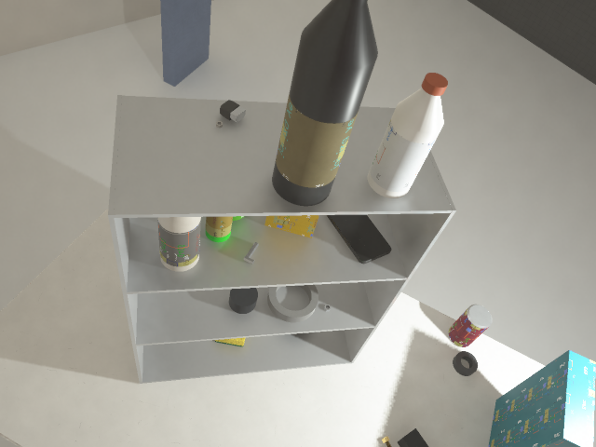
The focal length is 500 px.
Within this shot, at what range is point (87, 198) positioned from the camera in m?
2.25

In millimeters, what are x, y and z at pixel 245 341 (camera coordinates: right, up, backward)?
(-126, -282, -1210)

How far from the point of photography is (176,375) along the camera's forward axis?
1.13 meters

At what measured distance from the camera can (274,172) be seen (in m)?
0.71

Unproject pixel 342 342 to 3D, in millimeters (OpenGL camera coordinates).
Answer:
(110, -296, -1253)

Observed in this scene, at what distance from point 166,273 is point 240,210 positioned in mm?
225

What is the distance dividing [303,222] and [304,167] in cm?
25.7

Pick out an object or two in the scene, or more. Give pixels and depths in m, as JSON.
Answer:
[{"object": "bottle", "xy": [408, 139], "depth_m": 0.663}, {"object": "cylinder", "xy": [243, 300], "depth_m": 1.016}, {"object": "phone", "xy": [360, 237], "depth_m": 0.944}]

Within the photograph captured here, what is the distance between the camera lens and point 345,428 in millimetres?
1132

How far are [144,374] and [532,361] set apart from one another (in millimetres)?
982

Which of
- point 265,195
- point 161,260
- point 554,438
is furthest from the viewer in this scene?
point 554,438

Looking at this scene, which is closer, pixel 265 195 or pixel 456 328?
pixel 265 195

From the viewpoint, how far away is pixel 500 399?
3.975 ft

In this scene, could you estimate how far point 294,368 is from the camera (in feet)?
3.92

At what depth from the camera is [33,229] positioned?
210.8cm

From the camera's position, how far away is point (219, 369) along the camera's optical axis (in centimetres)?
115.9

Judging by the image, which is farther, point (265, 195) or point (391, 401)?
point (391, 401)

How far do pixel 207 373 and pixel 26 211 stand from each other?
1.43 meters
